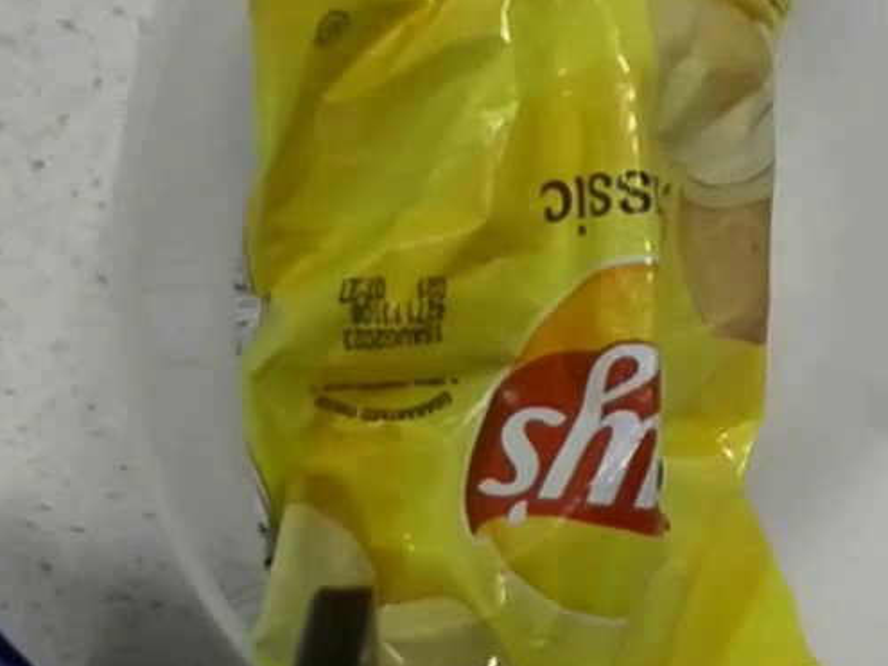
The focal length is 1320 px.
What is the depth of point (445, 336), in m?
0.22
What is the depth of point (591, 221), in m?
0.22
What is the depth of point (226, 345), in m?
0.26
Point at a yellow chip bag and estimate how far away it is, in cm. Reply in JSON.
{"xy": [515, 56], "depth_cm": 21.2}
